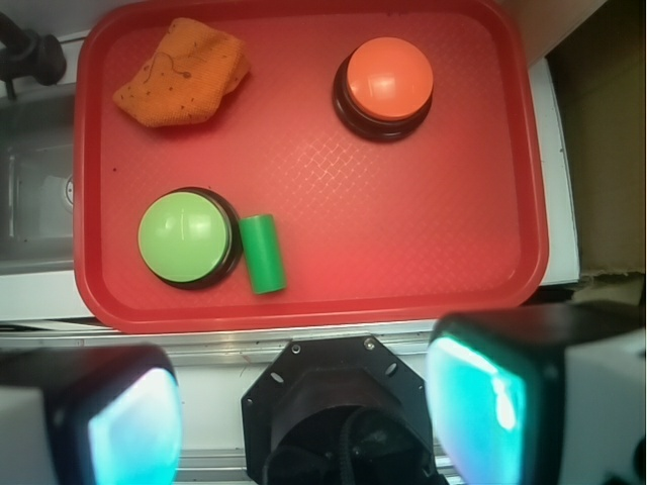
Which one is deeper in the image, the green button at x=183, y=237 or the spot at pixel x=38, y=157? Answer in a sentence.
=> Between the green button at x=183, y=237 and the spot at pixel x=38, y=157, the one that lies farther from the camera is the spot at pixel x=38, y=157.
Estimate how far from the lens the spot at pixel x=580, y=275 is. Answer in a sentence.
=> The distance between the lens and the spot at pixel x=580, y=275 is 291 mm.
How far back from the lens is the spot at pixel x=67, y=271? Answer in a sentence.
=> The scene depth at the spot at pixel x=67, y=271 is 283 mm.
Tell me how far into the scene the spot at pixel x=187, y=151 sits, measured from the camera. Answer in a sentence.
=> The camera's distance to the spot at pixel x=187, y=151 comes out to 286 mm.
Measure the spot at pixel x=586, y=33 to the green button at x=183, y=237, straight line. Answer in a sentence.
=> A string stretched from the spot at pixel x=586, y=33 to the green button at x=183, y=237 would measure 395 mm.
